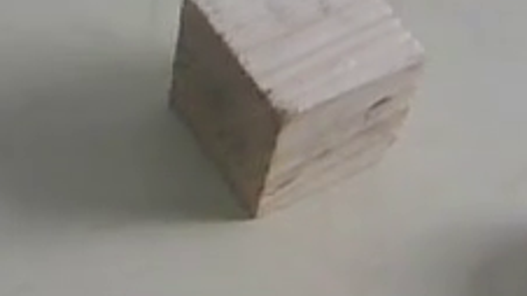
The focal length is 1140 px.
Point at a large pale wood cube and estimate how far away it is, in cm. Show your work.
Pixel: (294, 66)
Endpoints: (184, 121), (400, 22)
Apparent span = √((400 − 184)² + (121 − 22)²) = 238 px
Actual span ≈ 6.9 cm
Depth = focal length × actual span / apparent span = 1140 × 6.9 / 238 = 33.1 cm
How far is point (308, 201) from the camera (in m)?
0.34
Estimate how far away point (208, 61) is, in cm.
31.4
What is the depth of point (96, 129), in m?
0.34
